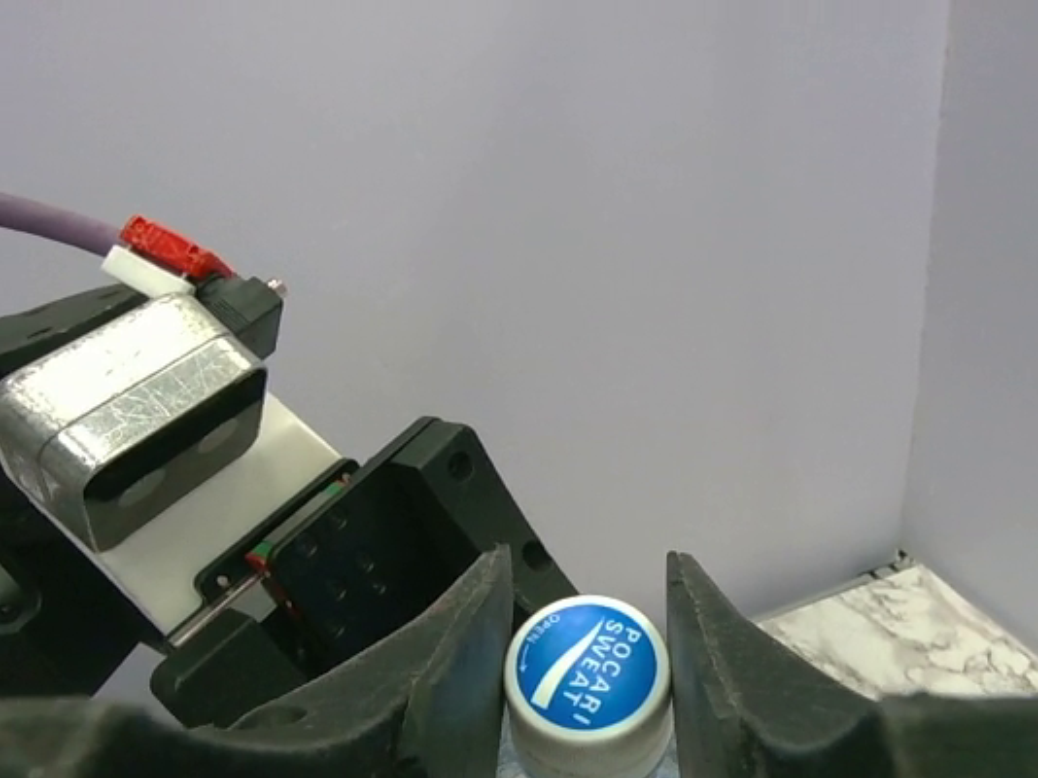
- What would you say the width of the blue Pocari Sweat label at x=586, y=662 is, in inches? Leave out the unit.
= 0.9
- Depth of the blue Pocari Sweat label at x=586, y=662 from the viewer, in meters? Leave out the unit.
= 0.131
